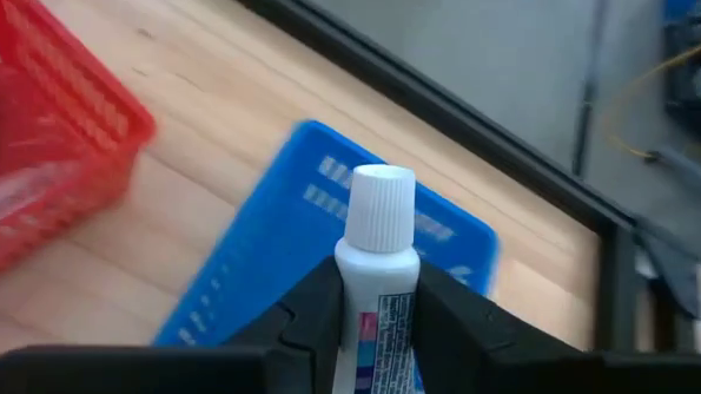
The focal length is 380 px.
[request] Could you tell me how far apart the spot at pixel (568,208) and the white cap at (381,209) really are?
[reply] 269mm
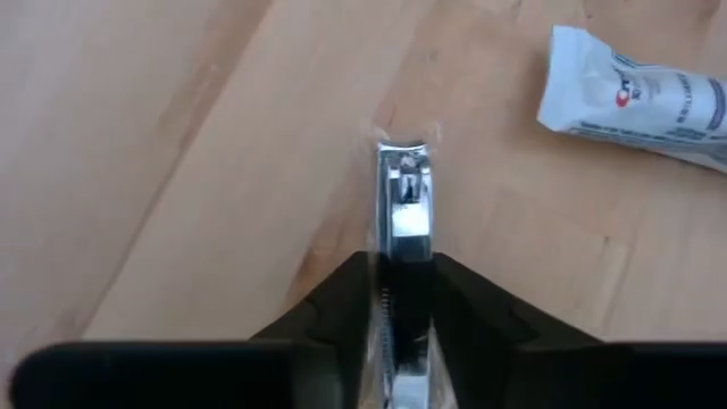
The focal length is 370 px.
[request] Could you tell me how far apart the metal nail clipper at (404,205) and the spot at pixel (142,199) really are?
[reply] 76mm
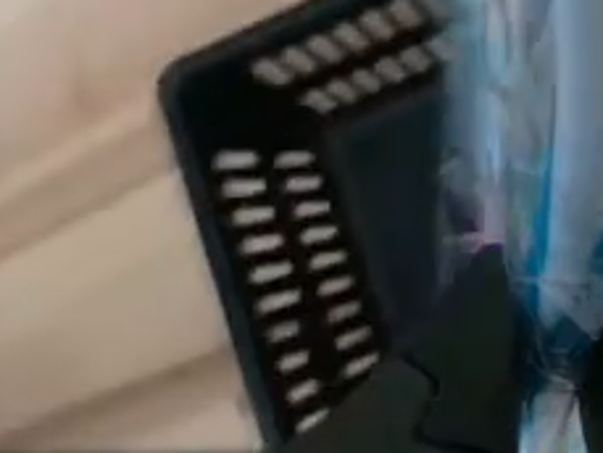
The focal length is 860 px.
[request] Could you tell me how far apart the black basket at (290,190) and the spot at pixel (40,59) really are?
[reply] 109mm
